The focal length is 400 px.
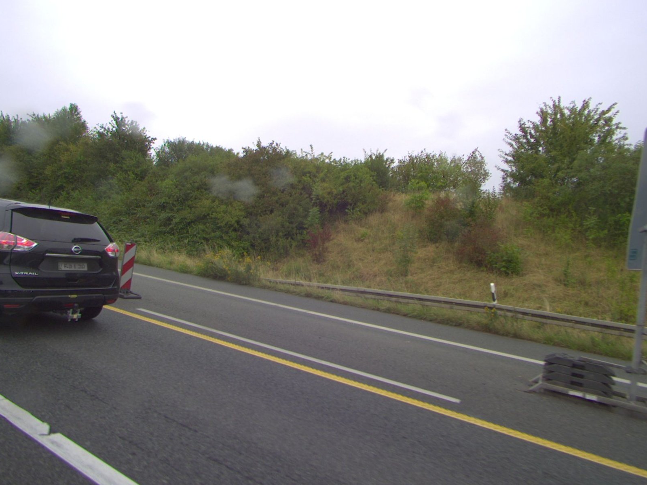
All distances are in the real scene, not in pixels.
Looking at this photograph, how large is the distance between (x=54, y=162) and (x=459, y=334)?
39484 mm

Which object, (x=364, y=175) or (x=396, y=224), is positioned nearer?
(x=396, y=224)

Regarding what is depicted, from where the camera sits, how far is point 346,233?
70.7 feet

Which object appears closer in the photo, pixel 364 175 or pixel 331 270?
pixel 331 270

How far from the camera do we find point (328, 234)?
62.9 ft

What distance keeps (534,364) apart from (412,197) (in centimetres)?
1454

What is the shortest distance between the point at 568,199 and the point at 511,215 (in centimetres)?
247

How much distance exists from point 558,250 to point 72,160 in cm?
3635

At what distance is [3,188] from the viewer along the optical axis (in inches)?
1566

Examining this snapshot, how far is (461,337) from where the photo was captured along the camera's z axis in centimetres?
946

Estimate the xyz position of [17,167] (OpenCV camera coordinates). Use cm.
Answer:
(-3054, -716, 3896)

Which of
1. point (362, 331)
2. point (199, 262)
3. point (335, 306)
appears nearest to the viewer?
point (362, 331)

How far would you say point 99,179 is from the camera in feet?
109

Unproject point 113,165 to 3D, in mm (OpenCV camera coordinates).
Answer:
(-16250, -5702, 30522)

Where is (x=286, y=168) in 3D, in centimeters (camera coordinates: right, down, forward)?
(-225, -427, 2401)

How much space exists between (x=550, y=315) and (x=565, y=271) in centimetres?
533

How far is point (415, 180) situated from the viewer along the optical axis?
26.0m

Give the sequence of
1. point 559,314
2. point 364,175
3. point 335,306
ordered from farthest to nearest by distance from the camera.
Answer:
1. point 364,175
2. point 559,314
3. point 335,306

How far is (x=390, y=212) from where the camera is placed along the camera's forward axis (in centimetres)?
2313

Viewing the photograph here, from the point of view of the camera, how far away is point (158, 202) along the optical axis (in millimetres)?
25783

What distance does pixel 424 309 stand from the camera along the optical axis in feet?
39.2

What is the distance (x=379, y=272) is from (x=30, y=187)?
38738mm

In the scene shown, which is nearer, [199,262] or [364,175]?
[199,262]
